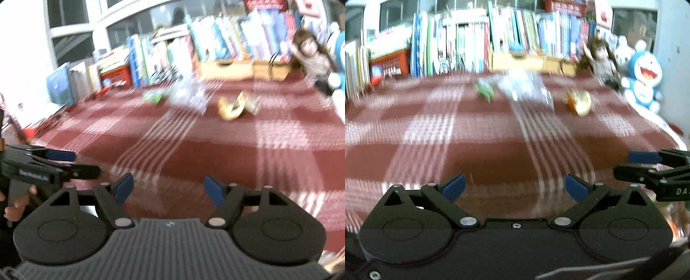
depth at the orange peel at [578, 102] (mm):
350
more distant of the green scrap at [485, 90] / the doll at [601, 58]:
doll
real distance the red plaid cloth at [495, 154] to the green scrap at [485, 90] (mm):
171
